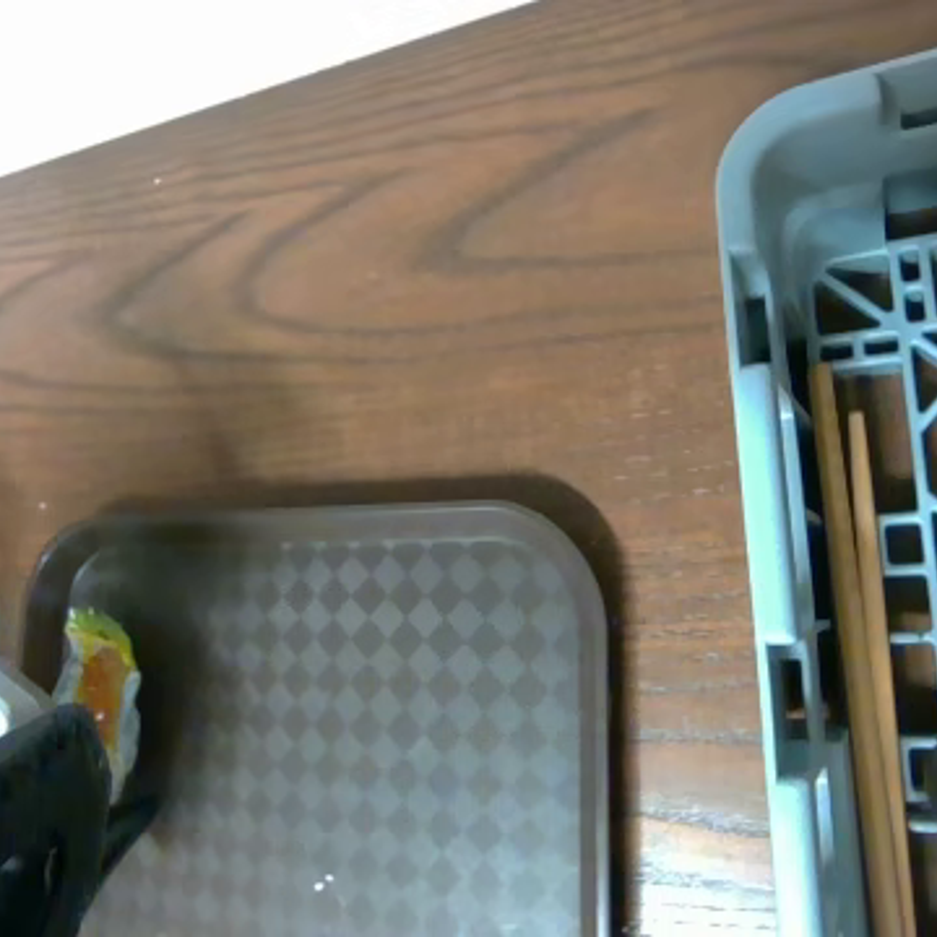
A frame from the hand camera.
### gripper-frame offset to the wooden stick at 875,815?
0.108 meters right / 0.126 meters down / 0.112 meters forward

